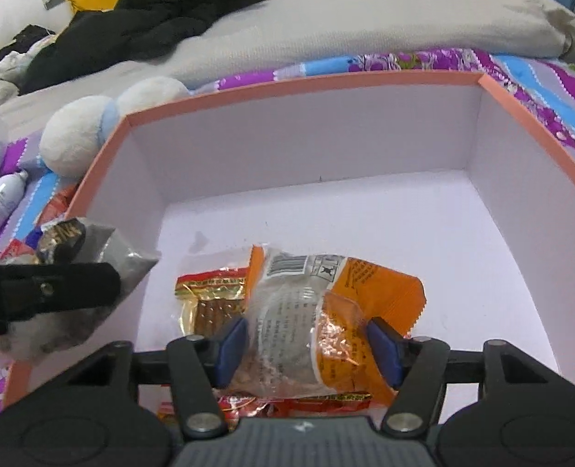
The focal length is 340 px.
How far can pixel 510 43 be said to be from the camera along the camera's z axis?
50.9 centimetres

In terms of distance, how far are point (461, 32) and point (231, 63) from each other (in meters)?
0.42

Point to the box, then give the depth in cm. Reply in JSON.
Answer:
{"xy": [300, 84], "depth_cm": 26.7}

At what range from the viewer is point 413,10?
1.736ft

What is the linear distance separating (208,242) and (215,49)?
0.38 m

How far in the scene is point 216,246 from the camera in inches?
12.22

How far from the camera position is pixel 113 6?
3.965 feet

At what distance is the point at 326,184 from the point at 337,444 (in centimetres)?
30.6

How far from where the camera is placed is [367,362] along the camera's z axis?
118 mm

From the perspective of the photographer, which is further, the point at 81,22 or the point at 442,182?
the point at 81,22

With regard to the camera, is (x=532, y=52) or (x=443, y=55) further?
(x=532, y=52)

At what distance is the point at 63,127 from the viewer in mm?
348

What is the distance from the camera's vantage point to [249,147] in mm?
311

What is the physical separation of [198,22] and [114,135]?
538 millimetres

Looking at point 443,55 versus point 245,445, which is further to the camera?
point 443,55

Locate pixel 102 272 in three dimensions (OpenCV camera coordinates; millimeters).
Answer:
(-77, 16, 127)

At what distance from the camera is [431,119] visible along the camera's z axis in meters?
0.29

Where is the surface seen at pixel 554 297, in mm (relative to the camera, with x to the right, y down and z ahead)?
(198, 47, 196)
